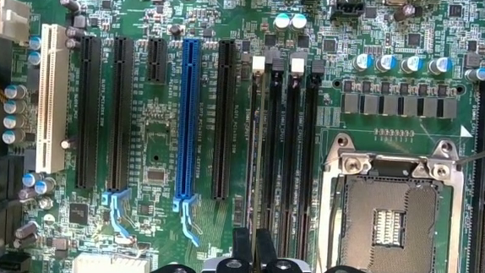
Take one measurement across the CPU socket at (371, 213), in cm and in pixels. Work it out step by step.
Actual span ≈ 7.7 cm
Endpoints: (320, 210), (461, 220)
Span in pixels = √((461 - 320)² + (220 - 210)²) = 141 px
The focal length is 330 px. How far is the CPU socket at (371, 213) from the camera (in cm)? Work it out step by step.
Depth = focal length × actual span / span in pixels = 330 × 7.7 / 141 = 18.0 cm
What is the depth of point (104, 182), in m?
0.20
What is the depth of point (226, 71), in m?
0.19
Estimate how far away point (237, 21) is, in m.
0.19
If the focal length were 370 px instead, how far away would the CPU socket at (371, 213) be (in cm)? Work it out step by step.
Depth = focal length × actual span / span in pixels = 370 × 7.7 / 141 = 20.2 cm
